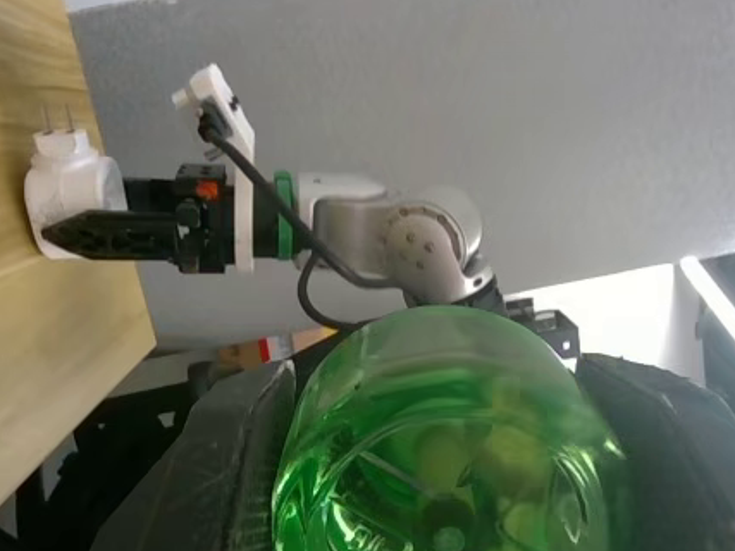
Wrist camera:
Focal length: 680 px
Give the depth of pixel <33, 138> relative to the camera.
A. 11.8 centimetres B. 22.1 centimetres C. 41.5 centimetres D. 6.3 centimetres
C.
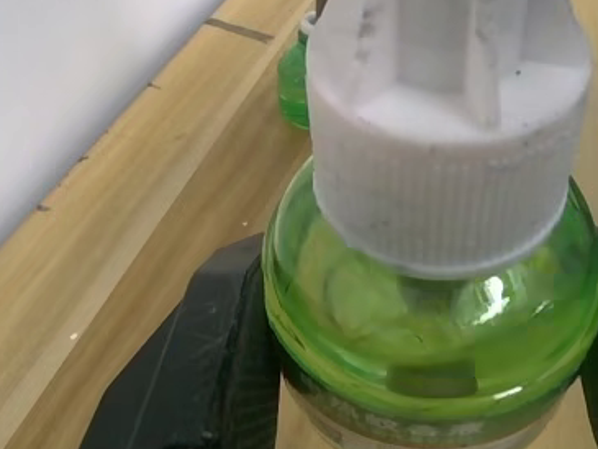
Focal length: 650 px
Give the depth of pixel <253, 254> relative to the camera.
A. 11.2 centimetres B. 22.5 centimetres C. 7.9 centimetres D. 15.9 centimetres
C.
